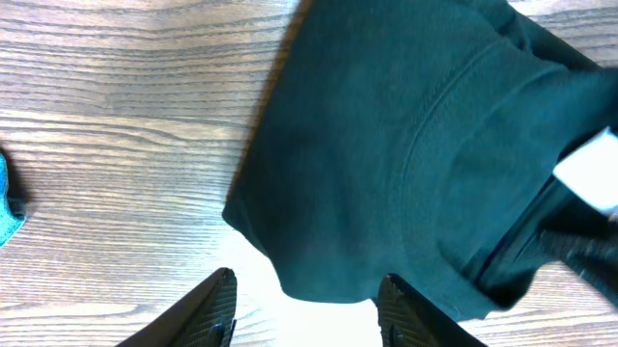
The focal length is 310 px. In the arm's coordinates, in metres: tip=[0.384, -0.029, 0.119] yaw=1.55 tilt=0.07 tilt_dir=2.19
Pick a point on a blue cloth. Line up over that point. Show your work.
Blue cloth: pixel (15, 217)
Spot straight below the gripper: (298, 149)
Offset right in the image ≈ -0.182 m
Offset up in the image ≈ -0.038 m
Image right, in the arm's axes = (cos(yaw), sin(yaw)) = (cos(1.55), sin(1.55)) = (0.021, 1.000)
Image up, in the arm's axes = (-sin(yaw), cos(yaw)) = (-1.000, 0.021)
Move = offset right · image right + offset up · image up = -0.182 · (0.021, 1.000) + (-0.038) · (-1.000, 0.021) = (0.034, -0.183) m
Goal = tip + move = (0.384, -0.029) + (0.034, -0.183) = (0.418, -0.212) m
Distance to move = √(0.034² + (-0.183)²) = 0.186 m
Lined up before moving (within 0.02 m)? 0.186 ≥ 0.02, so no
